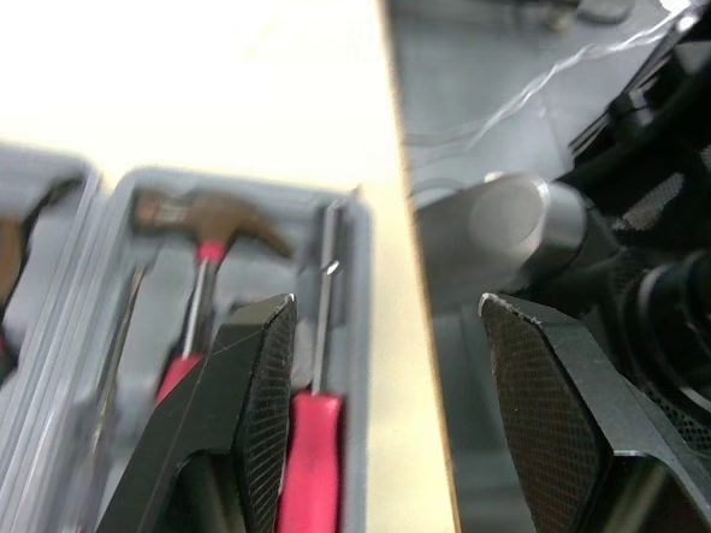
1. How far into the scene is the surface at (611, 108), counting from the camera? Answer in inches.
About 20.9 in
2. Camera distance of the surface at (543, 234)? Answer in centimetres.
About 35.1 cm
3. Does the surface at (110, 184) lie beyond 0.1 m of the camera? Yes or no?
Yes
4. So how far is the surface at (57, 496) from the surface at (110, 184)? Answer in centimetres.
About 14.2 cm
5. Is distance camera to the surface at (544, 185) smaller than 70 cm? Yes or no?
Yes
